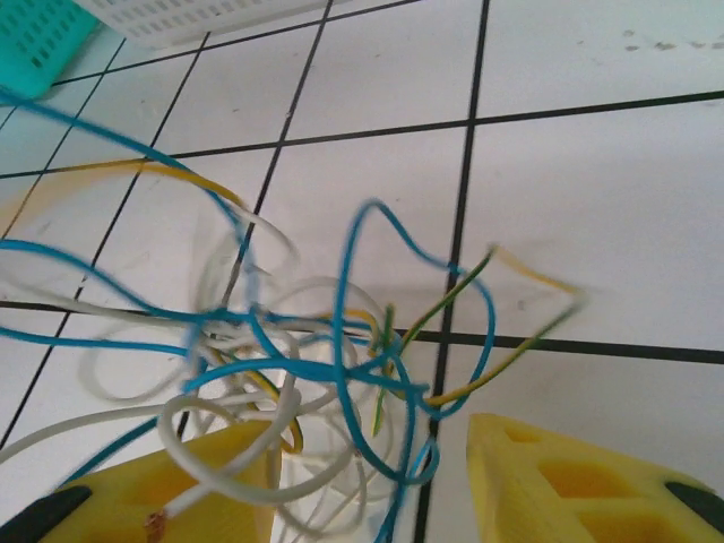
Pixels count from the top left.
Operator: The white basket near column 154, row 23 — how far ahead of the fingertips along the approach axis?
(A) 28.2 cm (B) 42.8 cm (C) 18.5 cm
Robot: A
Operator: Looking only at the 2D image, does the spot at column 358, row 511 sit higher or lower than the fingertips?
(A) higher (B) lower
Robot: B
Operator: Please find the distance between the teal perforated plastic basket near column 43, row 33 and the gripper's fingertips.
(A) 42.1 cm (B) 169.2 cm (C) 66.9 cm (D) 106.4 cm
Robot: A
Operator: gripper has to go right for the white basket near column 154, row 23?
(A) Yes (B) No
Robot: B
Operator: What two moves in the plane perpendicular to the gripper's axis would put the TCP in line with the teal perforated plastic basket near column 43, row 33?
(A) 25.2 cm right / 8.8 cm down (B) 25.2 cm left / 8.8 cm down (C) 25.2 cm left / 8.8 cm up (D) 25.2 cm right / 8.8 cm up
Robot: C
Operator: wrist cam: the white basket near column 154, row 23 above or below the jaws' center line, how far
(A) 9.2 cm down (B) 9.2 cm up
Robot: B
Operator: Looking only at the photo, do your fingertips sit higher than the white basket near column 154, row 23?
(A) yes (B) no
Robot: B
